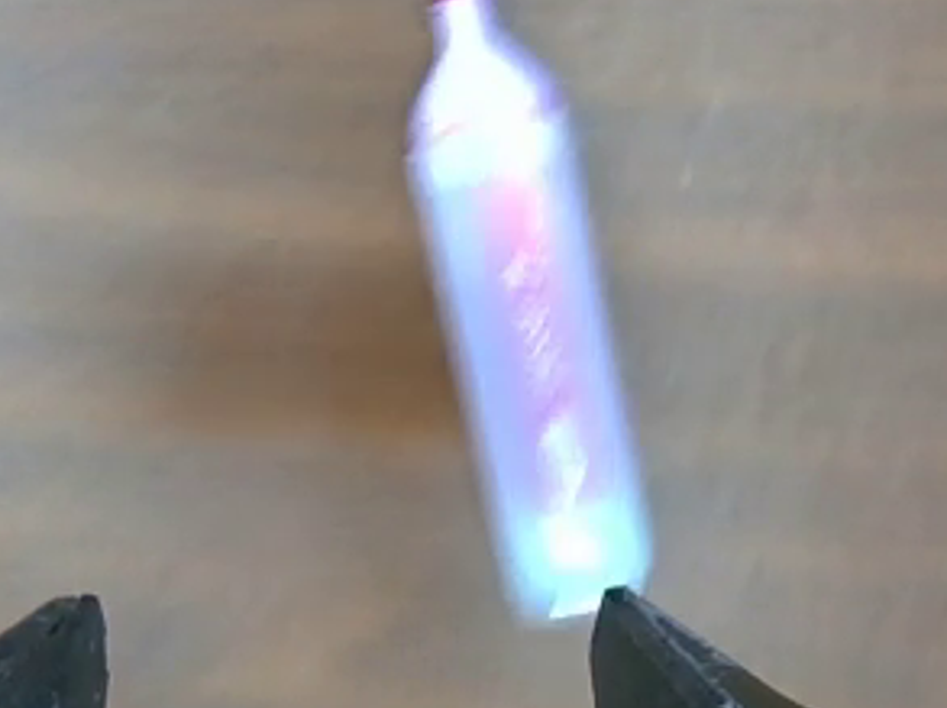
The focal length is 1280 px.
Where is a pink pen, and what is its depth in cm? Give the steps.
Pixel: (492, 147)
Edge pixels: (442, 300), (597, 268)
Size in the image = sqrt((597 - 442)**2 + (300 - 268)**2) = 158 px
Physical size ~ 2.4 cm
Distance from the camera = focal length * physical size / size in the image = 1280 * 2.4 / 158 = 19.4 cm
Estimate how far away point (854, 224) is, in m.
0.202
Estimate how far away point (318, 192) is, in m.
0.202
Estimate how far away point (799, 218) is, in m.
0.202
